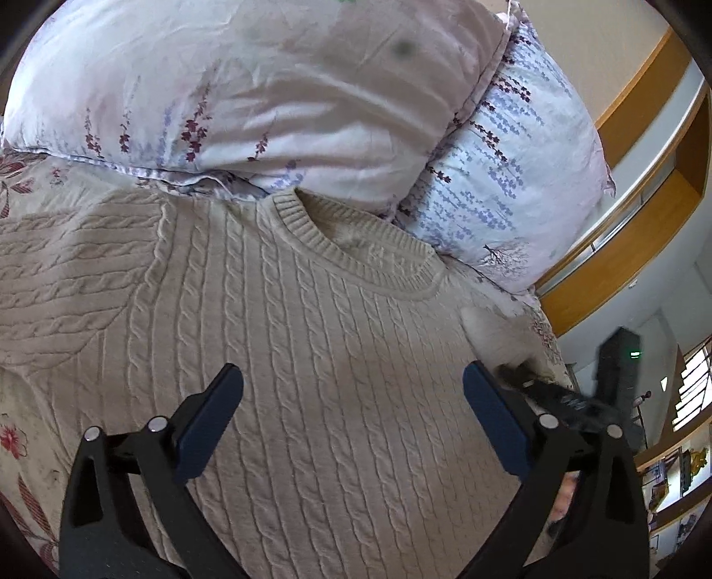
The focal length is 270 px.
Query: Give me the depth of the ribbed collar. Measure in millimeters. A rough figure will do. (Use "none" if it's out of view.)
Result: 269 mm
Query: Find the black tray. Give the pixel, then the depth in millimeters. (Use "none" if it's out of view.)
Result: none
Query: Where in the image do you see any pillows, and how far from the camera (in millimeters)? (Use "none" if it's out of view.)
Result: (267, 89), 149 mm
Query: distance from camera to pixel (179, 296) (millimeters)? A rough figure will do.
Result: 143 mm
Query: distance camera pixel (413, 74)
Measure in millimeters. A rough figure will do.
Result: 183 mm
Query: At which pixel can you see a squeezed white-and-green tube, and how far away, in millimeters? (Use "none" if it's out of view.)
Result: none
